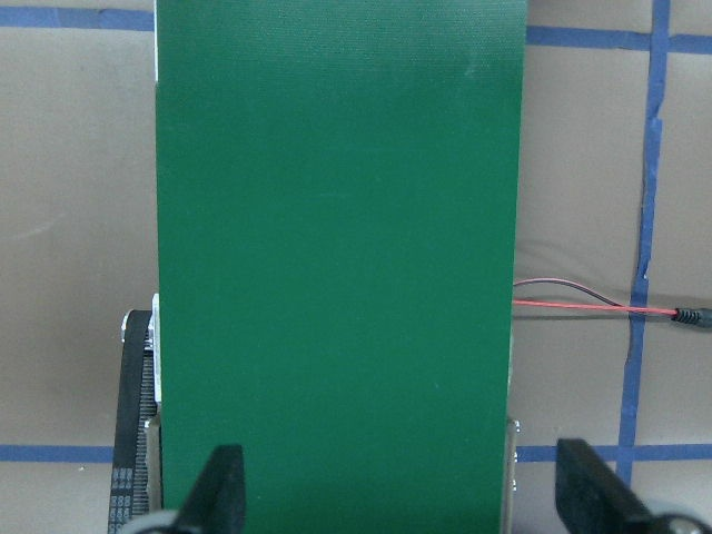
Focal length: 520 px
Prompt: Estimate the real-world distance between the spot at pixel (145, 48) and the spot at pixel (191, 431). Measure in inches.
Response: About 7.7 inches.

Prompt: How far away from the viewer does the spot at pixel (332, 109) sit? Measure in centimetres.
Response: I'd estimate 20.8 centimetres.

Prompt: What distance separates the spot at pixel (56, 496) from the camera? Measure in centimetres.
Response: About 29.7 centimetres.

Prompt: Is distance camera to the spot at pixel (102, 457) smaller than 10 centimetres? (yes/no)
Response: no

